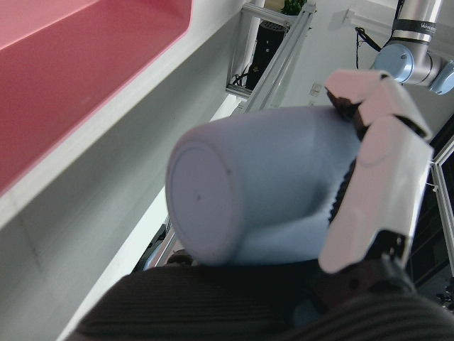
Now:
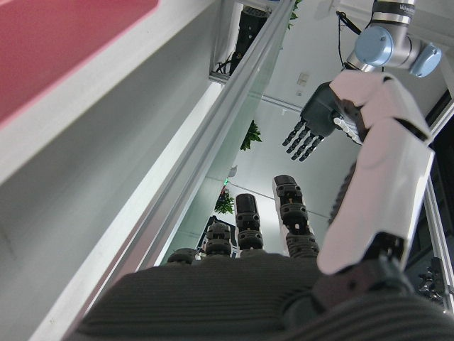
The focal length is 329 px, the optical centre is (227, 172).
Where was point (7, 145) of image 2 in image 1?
[40, 162]
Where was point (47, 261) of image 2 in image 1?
[69, 272]
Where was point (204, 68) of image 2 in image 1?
[222, 81]
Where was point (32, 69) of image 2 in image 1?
[75, 95]
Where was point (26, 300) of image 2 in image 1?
[48, 311]
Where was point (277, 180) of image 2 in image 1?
moved
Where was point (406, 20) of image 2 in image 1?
[427, 38]
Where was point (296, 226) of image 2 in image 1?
hidden
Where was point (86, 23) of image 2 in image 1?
[123, 47]
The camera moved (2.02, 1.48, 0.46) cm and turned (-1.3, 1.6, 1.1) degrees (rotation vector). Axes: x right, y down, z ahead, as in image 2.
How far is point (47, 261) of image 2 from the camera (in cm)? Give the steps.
Same point in image 1: (69, 272)
Lens distortion: small
With the camera's turn undone = (69, 272) rotated by (1.3, -1.6, -1.1) degrees = (61, 268)
Disparity in x = 61 - 47 = 14 px
Pixels from centre = 61 - 227 = -166 px
Depth = (focal length * move right - pixels from centre * move ahead) / disparity = (329 * 2.02 - (-166) * 0.46) / 14 = (664.58 - (-76.36)) / 14 = 740.94 / 14 = 52.9 cm
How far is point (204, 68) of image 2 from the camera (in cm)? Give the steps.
Same point in image 1: (222, 81)
Lens distortion: small
With the camera's turn undone = (222, 81) rotated by (1.3, -1.6, -1.1) degrees = (211, 73)
Disparity in x = 211 - 204 = 7 px, too small to triangulate
Depth by eye: about 105.5 cm
